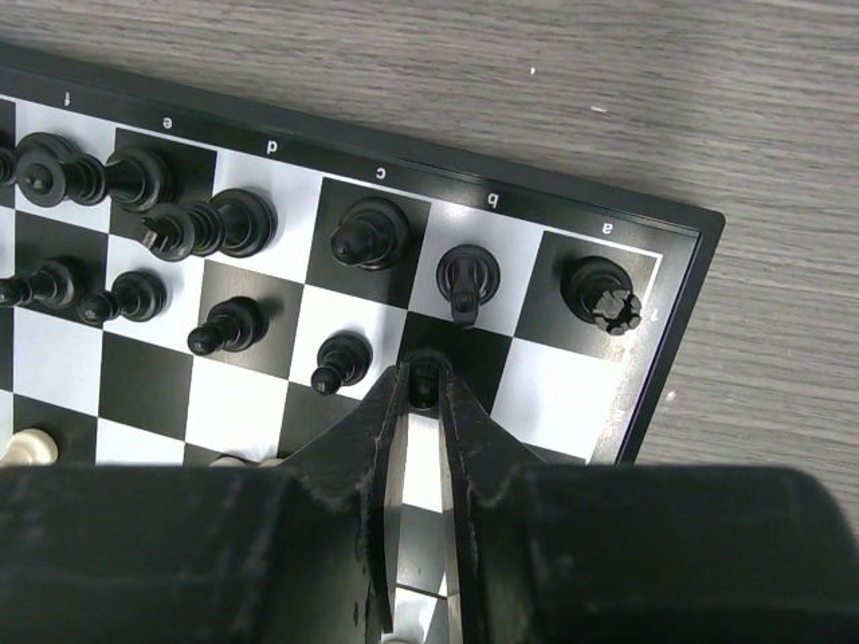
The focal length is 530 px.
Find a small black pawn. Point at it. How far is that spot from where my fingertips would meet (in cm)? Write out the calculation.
Where the fingertips would meet: at (421, 384), depth ≈ 14.9 cm
Small black pawn: at (344, 356), depth ≈ 15.0 cm
Ahead = object depth - fingertip depth = 15.0 - 14.9 = 0.1 cm
Right of the fingertips ≈ -2.2 cm
Down from the fingertips ≈ -0.8 cm
Total distance = √(ahead² + right² + down²) = √(0.1² + (-2.2)² + (-0.8)²) = 2.3 cm
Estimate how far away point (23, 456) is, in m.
0.17
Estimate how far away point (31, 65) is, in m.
0.15
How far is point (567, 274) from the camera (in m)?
0.14
